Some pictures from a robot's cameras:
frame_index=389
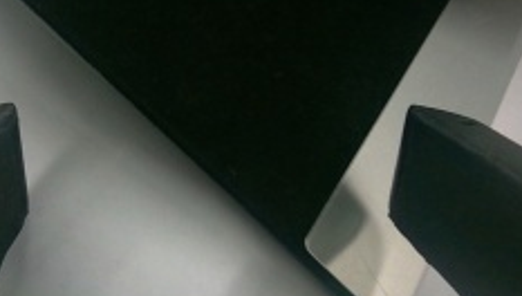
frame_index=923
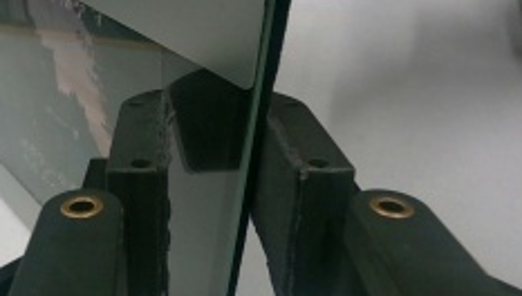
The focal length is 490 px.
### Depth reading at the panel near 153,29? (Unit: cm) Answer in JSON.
{"result_cm": 9.5}

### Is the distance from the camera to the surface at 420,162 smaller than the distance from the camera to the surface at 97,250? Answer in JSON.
{"result": false}

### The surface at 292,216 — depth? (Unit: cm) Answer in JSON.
{"result_cm": 8.2}

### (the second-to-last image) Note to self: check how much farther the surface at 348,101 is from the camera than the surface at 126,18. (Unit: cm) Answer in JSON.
{"result_cm": 2.3}

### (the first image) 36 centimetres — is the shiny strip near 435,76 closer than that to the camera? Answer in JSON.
{"result": true}

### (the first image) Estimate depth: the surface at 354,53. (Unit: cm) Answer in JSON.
{"result_cm": 12.5}

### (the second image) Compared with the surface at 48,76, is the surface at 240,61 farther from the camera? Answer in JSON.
{"result": false}

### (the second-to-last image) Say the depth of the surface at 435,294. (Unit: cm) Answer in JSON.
{"result_cm": 11.9}

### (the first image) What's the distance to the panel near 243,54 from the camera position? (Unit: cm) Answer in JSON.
{"result_cm": 10.8}

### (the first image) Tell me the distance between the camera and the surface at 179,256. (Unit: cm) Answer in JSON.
{"result_cm": 10.2}

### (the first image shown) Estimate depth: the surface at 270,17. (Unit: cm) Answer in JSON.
{"result_cm": 11.3}

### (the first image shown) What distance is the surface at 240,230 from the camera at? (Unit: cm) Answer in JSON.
{"result_cm": 11.0}

